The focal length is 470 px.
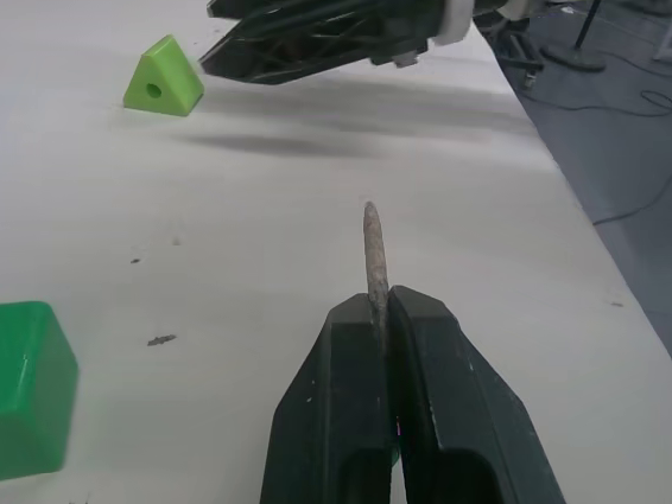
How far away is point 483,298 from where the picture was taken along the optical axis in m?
0.164

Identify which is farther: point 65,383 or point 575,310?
point 575,310

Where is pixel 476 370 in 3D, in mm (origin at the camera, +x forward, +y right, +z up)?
(70, 21, -18)

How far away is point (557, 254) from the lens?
7.42 inches

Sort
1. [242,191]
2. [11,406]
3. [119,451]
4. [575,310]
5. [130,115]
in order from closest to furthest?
1. [11,406]
2. [119,451]
3. [575,310]
4. [242,191]
5. [130,115]

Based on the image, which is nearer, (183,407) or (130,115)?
(183,407)

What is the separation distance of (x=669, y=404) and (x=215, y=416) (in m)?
0.134

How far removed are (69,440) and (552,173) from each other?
9.15 inches

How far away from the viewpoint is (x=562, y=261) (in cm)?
18.5

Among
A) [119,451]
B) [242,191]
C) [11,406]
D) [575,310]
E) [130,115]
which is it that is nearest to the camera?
[11,406]

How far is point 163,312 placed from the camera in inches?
5.65

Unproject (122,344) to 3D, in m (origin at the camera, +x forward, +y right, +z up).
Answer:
(0.133, -0.061, -0.026)

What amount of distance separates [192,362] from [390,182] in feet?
0.393

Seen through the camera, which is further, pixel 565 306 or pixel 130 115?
pixel 130 115

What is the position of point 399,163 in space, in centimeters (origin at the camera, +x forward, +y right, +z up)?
(22.4, 3.0, 4.2)

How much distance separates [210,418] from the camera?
12.0 cm

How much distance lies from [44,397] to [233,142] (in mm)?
147

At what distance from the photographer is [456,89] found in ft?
0.984

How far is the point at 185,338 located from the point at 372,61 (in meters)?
0.139

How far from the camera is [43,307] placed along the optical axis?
0.107 metres

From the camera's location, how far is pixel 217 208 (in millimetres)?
184

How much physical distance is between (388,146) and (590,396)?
146 mm

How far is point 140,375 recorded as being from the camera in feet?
0.416
